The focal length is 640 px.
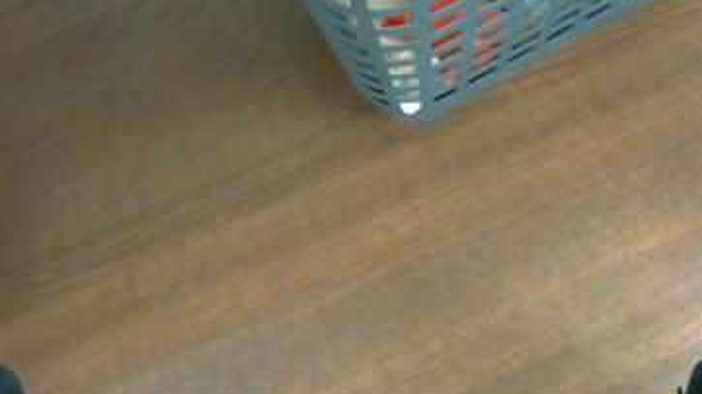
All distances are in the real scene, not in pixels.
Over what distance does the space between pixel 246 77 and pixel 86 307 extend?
0.245 metres

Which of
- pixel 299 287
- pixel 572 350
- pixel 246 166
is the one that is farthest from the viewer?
pixel 246 166

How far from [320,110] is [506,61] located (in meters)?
0.169

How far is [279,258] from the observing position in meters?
0.528

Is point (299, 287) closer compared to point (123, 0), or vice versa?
point (299, 287)

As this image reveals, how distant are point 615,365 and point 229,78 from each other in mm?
410

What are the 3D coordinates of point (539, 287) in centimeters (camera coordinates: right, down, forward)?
(14.6, 7.0, 48.6)

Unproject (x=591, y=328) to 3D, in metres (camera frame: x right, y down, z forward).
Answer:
(0.181, 0.098, 0.470)

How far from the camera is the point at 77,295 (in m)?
0.547

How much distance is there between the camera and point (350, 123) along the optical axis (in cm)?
56.0

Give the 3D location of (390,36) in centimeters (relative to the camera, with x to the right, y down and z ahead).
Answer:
(2.4, -9.7, 37.7)

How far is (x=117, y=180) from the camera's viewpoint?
579mm

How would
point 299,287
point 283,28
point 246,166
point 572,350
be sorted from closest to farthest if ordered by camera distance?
point 572,350
point 299,287
point 246,166
point 283,28

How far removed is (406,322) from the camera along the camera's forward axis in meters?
0.494

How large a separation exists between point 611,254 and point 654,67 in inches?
6.80

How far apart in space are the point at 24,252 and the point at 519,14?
463 mm

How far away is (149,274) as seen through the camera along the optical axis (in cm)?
54.3

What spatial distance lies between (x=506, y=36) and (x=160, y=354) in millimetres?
365

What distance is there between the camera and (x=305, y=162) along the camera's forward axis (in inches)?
21.80

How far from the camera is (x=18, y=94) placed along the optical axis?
2.071 feet

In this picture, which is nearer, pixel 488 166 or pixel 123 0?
pixel 488 166

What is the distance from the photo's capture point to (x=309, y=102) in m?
0.574

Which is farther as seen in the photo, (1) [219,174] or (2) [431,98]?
(1) [219,174]
